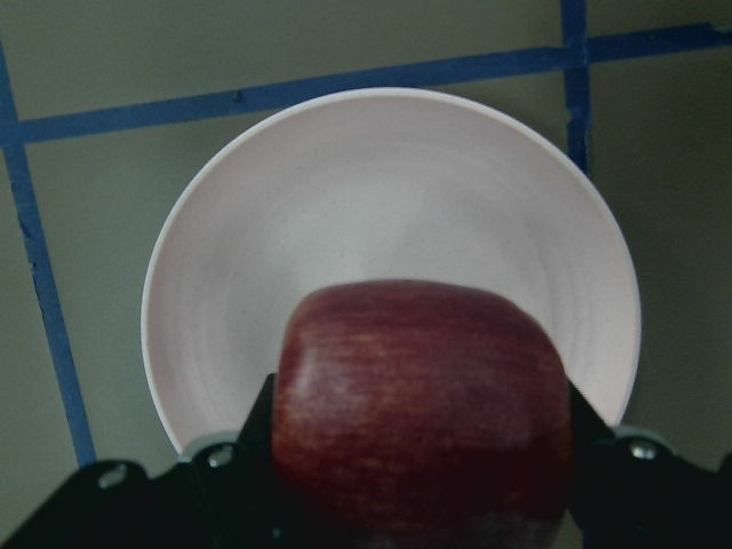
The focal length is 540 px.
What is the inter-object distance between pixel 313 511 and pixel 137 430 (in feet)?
0.668

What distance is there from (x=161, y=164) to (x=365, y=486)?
0.179 metres

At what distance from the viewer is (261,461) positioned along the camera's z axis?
10.6 cm

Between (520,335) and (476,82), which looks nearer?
(520,335)

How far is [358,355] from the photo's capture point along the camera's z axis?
11.3 centimetres

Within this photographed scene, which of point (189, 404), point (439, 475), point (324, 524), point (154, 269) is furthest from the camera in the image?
point (189, 404)

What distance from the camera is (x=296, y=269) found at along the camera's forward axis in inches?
9.18

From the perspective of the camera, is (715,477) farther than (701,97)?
No

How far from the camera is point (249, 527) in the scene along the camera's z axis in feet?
0.326

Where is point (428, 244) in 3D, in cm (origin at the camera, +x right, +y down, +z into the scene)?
(2.3, -1.2, 22.9)

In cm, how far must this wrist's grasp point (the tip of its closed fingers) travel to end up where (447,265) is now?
8.5

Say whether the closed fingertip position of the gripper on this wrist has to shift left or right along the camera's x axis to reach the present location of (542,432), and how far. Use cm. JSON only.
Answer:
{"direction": "right", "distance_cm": 2.4}

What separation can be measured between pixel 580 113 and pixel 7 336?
275mm

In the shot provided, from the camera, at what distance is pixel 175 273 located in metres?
0.216

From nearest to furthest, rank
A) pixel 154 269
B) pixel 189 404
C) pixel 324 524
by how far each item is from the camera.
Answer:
1. pixel 324 524
2. pixel 154 269
3. pixel 189 404

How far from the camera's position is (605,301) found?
0.214 m

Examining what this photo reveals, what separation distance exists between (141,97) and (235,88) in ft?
0.132

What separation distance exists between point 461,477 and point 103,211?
20.1 centimetres

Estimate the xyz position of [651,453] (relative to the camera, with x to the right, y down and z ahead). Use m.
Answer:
(0.055, 0.036, 0.106)

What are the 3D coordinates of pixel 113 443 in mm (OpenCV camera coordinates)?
(-126, 82, 256)

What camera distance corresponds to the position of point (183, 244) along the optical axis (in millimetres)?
213

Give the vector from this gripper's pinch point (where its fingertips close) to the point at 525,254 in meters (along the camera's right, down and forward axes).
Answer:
(0.052, -0.046, 0.068)

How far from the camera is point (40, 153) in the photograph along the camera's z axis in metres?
0.232

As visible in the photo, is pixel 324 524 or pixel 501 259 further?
pixel 501 259

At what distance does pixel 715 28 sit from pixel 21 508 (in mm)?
383

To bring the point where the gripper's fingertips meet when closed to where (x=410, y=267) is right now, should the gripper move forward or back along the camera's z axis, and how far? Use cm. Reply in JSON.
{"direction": "forward", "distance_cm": 7.2}

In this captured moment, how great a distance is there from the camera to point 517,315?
0.129 meters
